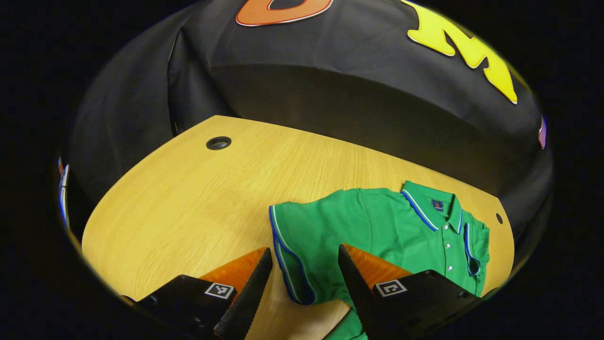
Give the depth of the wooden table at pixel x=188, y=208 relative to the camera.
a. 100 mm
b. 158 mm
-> b.
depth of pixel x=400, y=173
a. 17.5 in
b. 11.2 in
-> b.
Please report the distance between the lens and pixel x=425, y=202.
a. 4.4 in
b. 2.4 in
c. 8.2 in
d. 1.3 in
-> c.
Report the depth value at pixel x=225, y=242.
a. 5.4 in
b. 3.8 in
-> a.
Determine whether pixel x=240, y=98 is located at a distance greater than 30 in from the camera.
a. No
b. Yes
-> a.
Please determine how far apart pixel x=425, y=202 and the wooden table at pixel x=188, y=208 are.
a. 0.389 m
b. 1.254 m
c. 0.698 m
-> a.
